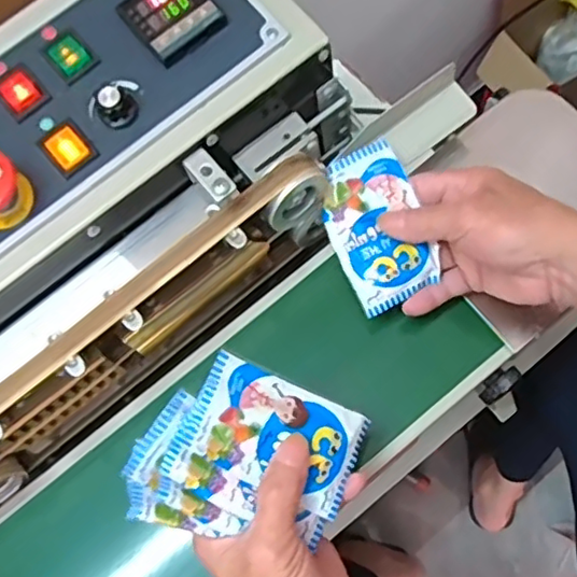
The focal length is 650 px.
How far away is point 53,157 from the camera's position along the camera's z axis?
411mm

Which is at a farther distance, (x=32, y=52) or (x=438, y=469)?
(x=438, y=469)

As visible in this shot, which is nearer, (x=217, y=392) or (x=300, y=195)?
(x=217, y=392)

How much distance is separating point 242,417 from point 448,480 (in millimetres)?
764

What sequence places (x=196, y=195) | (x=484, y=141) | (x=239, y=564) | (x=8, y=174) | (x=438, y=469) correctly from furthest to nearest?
(x=438, y=469) > (x=484, y=141) > (x=196, y=195) > (x=8, y=174) > (x=239, y=564)

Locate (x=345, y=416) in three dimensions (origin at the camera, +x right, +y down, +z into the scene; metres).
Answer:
(0.035, 0.078, 0.389)

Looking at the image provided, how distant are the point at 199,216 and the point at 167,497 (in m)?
0.175

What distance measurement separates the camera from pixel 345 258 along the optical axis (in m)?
0.454

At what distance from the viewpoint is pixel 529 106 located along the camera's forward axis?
1.678 feet

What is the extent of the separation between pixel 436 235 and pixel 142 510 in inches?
9.75

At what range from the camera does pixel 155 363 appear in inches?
19.31

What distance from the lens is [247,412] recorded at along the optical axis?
1.188 ft

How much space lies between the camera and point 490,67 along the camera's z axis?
0.999 meters

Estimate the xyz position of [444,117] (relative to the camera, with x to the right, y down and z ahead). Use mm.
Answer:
(116, -123, 494)

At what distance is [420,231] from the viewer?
431 millimetres

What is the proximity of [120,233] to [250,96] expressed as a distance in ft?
0.378

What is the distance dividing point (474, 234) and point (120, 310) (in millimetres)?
219

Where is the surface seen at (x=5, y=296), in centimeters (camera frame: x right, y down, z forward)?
(-16.2, 0.8, 40.5)

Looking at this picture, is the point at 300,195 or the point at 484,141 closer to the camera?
the point at 300,195

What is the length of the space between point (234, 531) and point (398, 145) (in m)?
0.308

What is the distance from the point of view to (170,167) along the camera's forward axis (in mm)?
422

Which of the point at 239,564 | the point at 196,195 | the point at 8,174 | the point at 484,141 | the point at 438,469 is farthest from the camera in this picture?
the point at 438,469

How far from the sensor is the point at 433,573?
3.214ft
